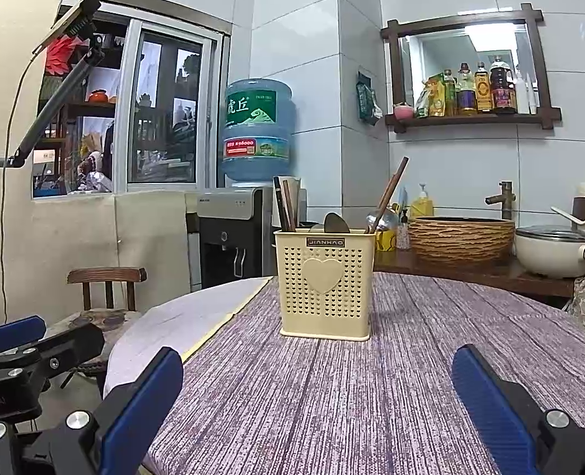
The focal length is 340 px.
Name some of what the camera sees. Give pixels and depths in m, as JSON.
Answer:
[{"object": "holder", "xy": [325, 291], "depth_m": 0.462}]

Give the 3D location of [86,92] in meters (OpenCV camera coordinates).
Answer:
(-0.854, -0.601, 1.109)

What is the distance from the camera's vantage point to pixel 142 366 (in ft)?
1.220

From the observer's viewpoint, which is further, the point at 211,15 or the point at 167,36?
the point at 211,15

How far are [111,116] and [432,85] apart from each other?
4.281 ft

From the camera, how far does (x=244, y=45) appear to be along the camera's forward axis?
55.47 inches

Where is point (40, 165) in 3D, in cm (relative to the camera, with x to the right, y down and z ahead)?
(-93.8, -27.5, 97.6)

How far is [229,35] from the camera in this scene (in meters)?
1.336

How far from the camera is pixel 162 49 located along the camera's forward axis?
1159mm

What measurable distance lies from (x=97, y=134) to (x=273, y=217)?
0.780 m

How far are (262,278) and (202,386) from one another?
0.501m

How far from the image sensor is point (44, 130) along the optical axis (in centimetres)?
40.6

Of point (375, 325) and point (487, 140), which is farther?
point (487, 140)

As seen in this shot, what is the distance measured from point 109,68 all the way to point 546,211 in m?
1.870

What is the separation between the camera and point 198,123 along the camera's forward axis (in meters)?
1.309

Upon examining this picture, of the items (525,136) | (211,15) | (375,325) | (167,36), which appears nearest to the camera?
(375,325)

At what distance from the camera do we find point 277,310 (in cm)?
60.3

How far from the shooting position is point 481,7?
3.483ft
